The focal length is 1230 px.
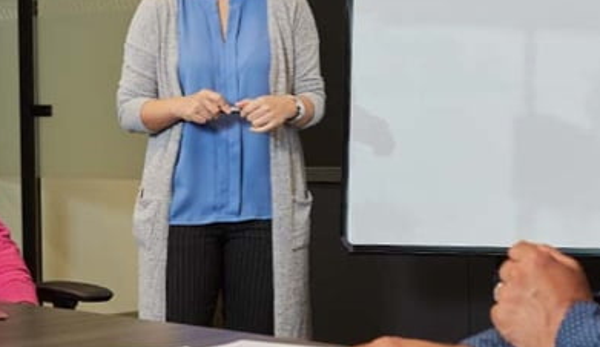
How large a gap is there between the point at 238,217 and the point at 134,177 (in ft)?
7.64

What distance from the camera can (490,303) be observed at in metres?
2.89

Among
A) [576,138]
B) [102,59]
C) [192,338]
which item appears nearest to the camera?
[192,338]

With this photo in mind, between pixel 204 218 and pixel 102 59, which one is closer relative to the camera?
pixel 204 218

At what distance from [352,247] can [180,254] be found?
0.40 metres

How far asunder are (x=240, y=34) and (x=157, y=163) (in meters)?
0.34

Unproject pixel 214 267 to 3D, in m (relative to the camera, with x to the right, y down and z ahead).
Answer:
(-0.19, 0.21, 2.70)

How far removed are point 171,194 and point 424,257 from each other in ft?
2.15

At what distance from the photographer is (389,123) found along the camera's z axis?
2.79 metres

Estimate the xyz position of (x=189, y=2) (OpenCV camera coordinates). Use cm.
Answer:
(-25, -39, 277)

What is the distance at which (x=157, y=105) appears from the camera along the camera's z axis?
8.67 feet

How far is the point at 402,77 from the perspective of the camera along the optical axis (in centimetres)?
279

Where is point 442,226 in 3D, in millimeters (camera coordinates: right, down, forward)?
(318, 118, 2755)

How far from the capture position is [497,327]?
1.18 metres

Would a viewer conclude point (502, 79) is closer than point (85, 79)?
Yes

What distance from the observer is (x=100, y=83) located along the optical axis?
4966 mm

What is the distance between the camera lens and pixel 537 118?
2671 mm

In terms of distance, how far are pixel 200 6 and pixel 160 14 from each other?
0.09 metres

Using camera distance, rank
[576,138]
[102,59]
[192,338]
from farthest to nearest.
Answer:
1. [102,59]
2. [576,138]
3. [192,338]

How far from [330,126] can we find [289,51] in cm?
67

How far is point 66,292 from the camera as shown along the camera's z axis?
2252 mm

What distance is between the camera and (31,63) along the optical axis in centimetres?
510

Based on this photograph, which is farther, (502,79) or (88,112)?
(88,112)
